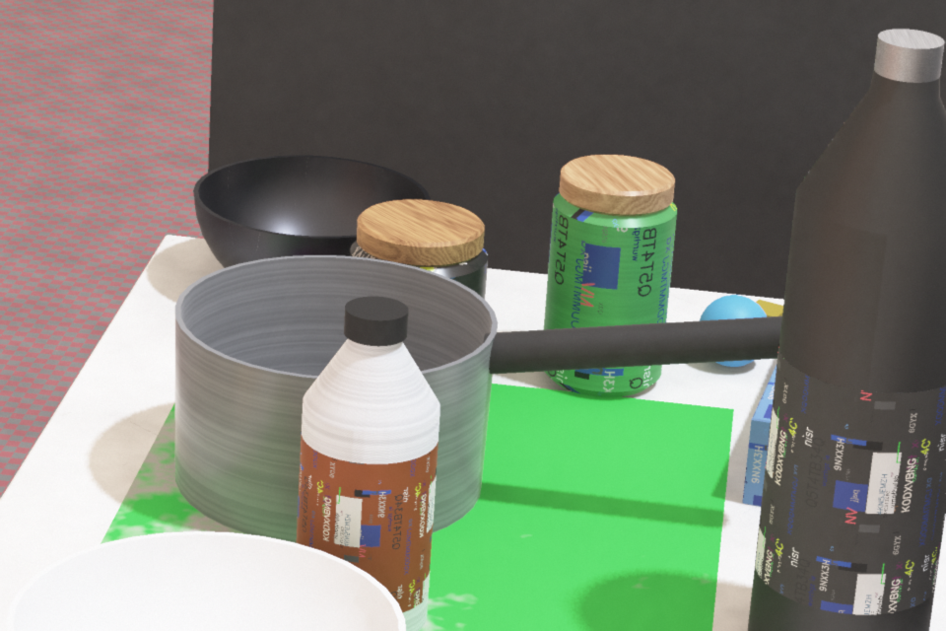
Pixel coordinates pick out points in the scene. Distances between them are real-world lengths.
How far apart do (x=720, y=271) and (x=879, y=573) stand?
69.8cm

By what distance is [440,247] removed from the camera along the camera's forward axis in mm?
1685

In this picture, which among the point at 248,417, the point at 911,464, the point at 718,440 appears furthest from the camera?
the point at 718,440

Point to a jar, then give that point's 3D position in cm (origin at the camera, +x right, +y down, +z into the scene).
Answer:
[610, 259], at (7.8, -3.1, 169.8)

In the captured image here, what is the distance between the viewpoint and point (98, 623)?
139.1 cm

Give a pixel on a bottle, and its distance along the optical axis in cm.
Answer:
(372, 456), 140.8 cm

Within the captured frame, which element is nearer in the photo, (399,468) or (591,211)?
(399,468)

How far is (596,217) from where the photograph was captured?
5.559 feet

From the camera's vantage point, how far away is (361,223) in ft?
5.603

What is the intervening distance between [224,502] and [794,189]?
651 mm

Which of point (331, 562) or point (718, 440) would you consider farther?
point (718, 440)

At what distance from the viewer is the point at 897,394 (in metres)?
1.379

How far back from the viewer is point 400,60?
2.067 metres

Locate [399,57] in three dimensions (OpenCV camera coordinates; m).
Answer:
(-0.051, -0.177, 2.067)

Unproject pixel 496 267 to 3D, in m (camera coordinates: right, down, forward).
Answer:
(0.016, -0.034, 2.116)

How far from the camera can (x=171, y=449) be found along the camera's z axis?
5.367ft

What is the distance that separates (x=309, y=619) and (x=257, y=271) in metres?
0.294

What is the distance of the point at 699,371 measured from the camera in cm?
178.2

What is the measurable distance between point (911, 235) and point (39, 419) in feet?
6.379
